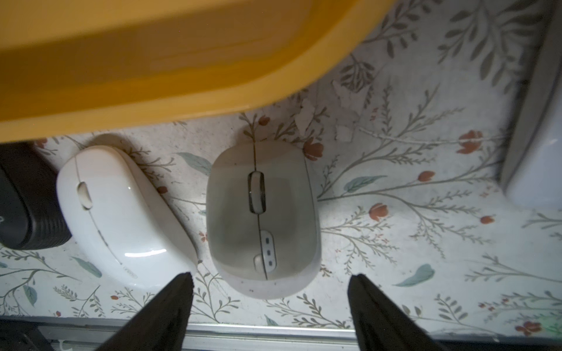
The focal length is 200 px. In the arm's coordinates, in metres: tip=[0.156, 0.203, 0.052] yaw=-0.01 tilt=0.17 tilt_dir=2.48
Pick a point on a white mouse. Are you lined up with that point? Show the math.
White mouse: at (127, 232)
Spot straight below the gripper: (276, 268)
Gap right in the image ≈ -0.094 m
Gap up in the image ≈ 0.005 m
Image right, in the arm's axes = (cos(yaw), sin(yaw)) = (cos(-0.01), sin(-0.01)) = (1.000, -0.010)
Image up, in the arm's axes = (-sin(yaw), cos(yaw)) = (0.010, 1.000)
Move = gap right × image right + gap up × image up = -0.094 × (1.000, -0.010) + 0.005 × (0.010, 1.000) = (-0.094, 0.006) m
Goal = tip + move = (0.156, 0.203) + (-0.094, 0.006) = (0.062, 0.209) m
Distance to move = √((-0.094)² + 0.006²) = 0.094 m
Lined up (within 0.02 m)? 0.094 ≥ 0.02, so no
